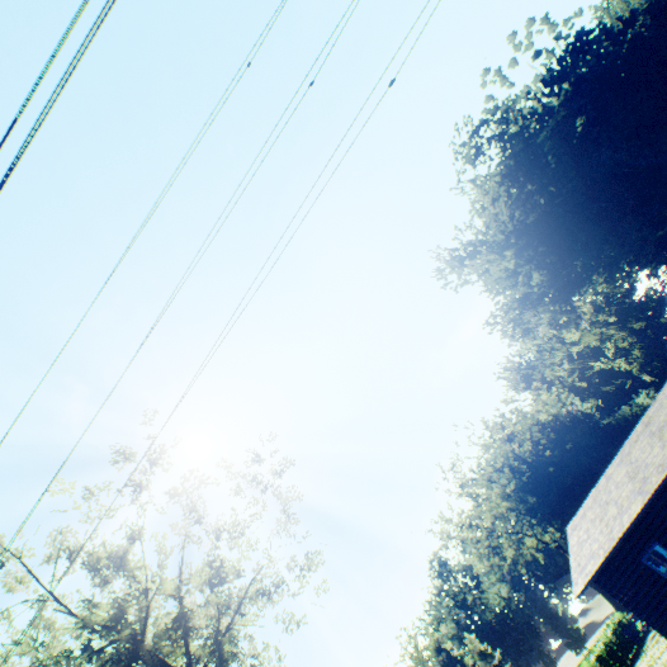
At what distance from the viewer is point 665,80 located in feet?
96.9

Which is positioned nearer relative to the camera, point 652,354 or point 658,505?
point 658,505

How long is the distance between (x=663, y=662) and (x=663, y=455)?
16876 mm

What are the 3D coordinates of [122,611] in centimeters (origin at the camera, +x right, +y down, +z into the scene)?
(-877, 1156, 1580)

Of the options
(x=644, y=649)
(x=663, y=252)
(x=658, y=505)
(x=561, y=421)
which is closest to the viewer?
(x=658, y=505)

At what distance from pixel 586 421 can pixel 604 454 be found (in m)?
3.46

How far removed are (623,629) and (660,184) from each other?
3910 centimetres

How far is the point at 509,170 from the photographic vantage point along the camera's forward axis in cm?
3968

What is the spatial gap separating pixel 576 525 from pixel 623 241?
2997cm

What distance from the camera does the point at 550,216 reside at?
4038 cm

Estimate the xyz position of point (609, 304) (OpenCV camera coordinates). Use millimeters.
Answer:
(32361, -3134, 49722)

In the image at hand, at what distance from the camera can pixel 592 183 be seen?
3702 centimetres

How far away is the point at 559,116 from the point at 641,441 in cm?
2613

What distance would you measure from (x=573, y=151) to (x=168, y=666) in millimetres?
46032

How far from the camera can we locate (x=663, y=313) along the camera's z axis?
66.4 m

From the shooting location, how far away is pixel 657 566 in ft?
69.9

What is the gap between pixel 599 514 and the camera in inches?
776

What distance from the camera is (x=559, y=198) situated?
126ft

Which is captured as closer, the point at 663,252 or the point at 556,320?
the point at 556,320

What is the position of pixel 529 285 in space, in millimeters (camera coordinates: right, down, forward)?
(18867, -4433, 40635)

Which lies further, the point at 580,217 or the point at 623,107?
the point at 580,217

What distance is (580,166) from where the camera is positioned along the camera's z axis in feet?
119

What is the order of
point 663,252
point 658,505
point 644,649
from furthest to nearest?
point 663,252, point 644,649, point 658,505
